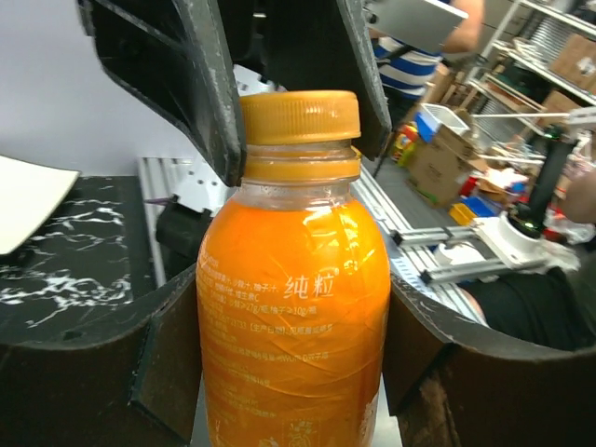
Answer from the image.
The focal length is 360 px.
Q: A graduated filter darkens the photo progressively toward its top edge. Which of the cap located at (321, 115) or the bottle located at (292, 265) gets darkened more?
A: The cap
Q: In pixel coordinates where y counts downward from the top row, which of the bottle located at (292, 265) or the cap located at (321, 115) has the smaller y value?
A: The cap
